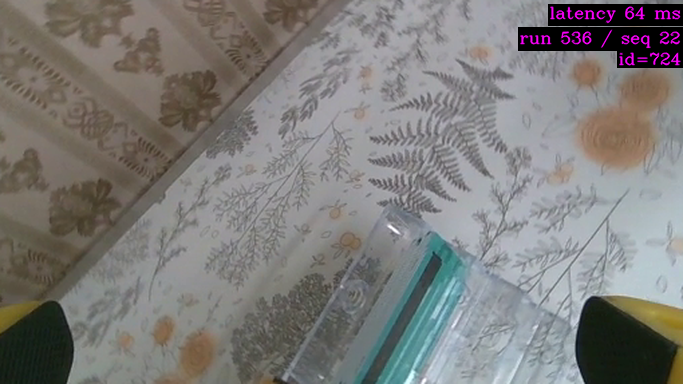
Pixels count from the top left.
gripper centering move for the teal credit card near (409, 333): Right by 4.6 cm, then down by 13.1 cm.
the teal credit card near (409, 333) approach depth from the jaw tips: 12.0 cm.
